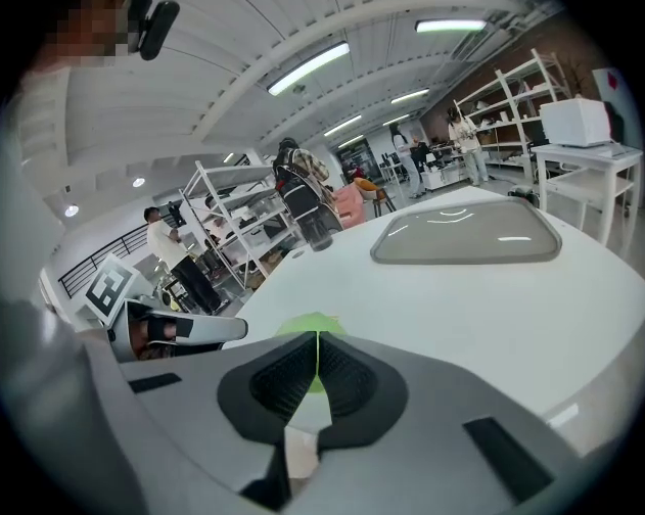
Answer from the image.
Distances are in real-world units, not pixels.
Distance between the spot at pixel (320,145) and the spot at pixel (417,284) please 5992 millimetres
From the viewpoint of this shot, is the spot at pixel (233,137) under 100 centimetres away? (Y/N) N
